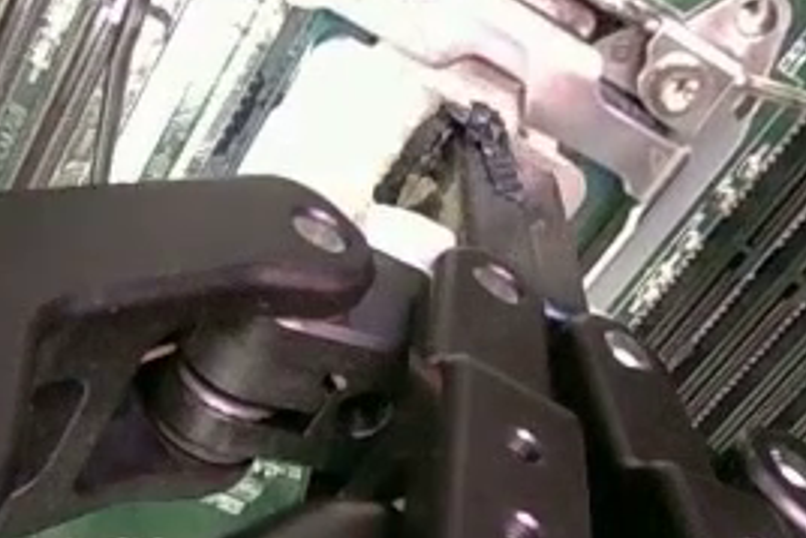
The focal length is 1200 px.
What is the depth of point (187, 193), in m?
0.108
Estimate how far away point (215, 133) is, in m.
0.167
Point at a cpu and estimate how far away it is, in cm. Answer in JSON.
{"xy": [293, 148], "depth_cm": 16.4}
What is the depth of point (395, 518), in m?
0.090
